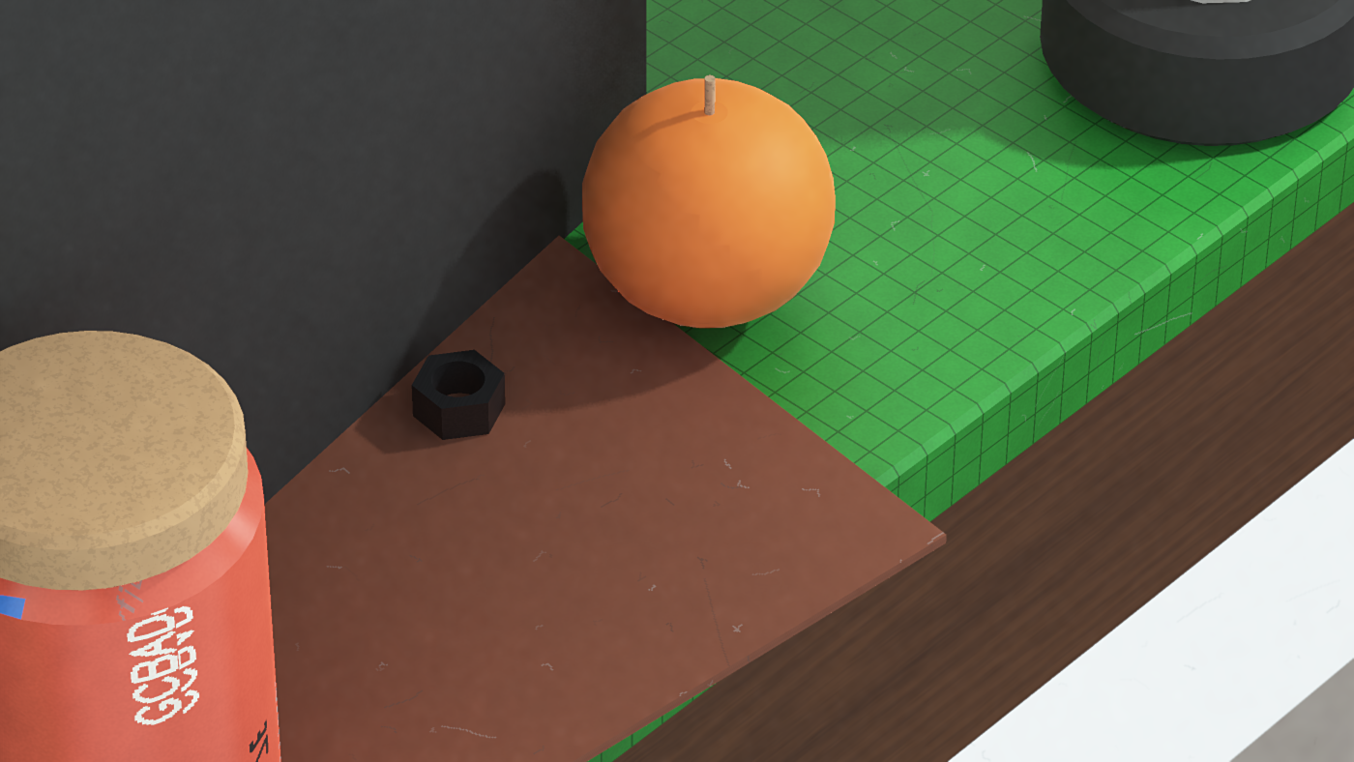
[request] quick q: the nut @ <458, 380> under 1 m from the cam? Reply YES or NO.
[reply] NO
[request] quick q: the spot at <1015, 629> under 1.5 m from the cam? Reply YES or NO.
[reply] NO
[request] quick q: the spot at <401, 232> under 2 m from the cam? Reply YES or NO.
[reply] YES
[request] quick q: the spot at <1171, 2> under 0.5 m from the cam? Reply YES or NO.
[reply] NO
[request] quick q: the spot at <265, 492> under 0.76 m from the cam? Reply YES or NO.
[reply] NO
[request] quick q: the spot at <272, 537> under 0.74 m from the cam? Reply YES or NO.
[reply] NO
